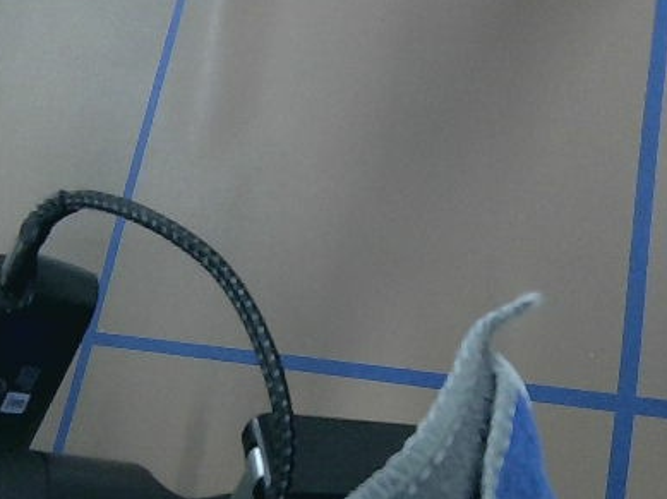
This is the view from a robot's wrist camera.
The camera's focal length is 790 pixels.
Query: What's the z-distance of the surface at column 357, row 144 from the camera, in inches? Answer in a sentence.
Result: From the lens, the surface at column 357, row 144 is about 22.8 inches away.
Query: what depth is the surface at column 299, row 134 at
Report lengths in inches. Answer in a sentence.
Result: From the viewpoint of this photo, the surface at column 299, row 134 is 23.9 inches away.
Query: Guess how far the surface at column 276, row 246 is from the lens. Report lengths in inches. Answer in a sentence.
Result: From the viewpoint of this photo, the surface at column 276, row 246 is 22.8 inches away.
Query: I want to know how far the surface at column 359, row 321 is from the surface at column 357, row 144. Report lengths in inches. Answer in a sentence.
Result: The Euclidean distance from the surface at column 359, row 321 to the surface at column 357, row 144 measures 5.3 inches.
Query: Where along the depth axis is the surface at column 120, row 93, counting from the camera, in inches? Answer in a sentence.
Result: The surface at column 120, row 93 is at a depth of 28.0 inches.
Query: How much distance separates the camera from the surface at column 359, row 321, in inches? Answer in a sentence.
Result: Looking through the camera, the surface at column 359, row 321 is about 20.8 inches away.
